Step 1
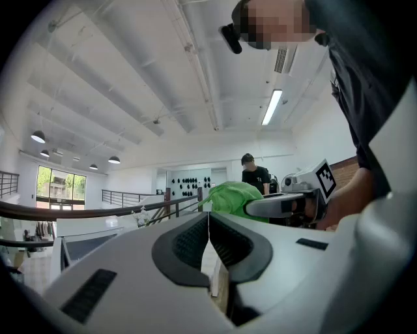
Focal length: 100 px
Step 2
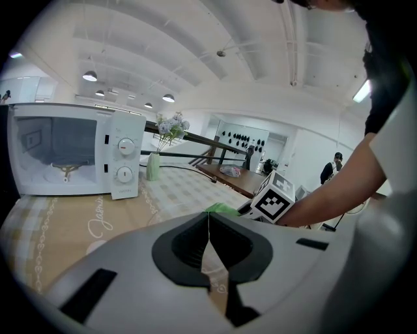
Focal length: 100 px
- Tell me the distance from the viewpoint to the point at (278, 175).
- Estimated at 20 cm.
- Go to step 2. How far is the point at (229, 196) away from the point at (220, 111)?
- They're about 364 cm apart.
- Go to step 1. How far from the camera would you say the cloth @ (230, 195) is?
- 15 cm.
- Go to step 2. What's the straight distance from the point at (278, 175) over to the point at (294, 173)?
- 345 cm
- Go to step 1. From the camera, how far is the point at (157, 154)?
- Close to 413 cm.
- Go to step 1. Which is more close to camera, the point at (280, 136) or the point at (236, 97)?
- The point at (236, 97), it seems.
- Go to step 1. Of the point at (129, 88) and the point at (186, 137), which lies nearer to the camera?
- The point at (129, 88).
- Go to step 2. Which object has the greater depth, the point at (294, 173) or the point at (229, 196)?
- The point at (294, 173) is deeper.
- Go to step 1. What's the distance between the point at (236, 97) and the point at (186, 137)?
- The distance is about 245 cm.
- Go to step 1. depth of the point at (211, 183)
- The camera is 535 cm from the point at (211, 183).
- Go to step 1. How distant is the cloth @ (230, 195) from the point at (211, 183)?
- Best guess: 529 cm.
